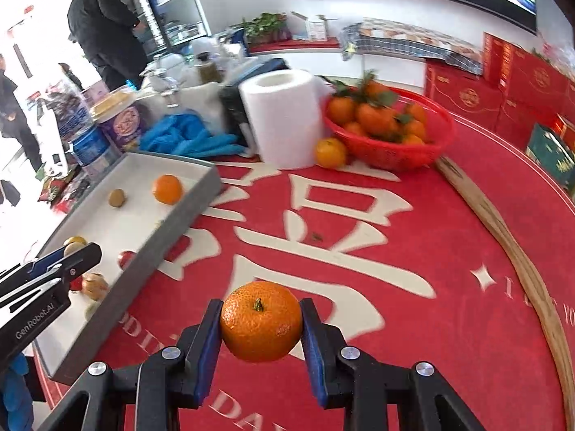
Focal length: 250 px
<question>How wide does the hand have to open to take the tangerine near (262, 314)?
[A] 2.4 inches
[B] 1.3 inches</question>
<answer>B</answer>
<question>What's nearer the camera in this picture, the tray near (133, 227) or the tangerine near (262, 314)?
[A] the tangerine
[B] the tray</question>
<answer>A</answer>
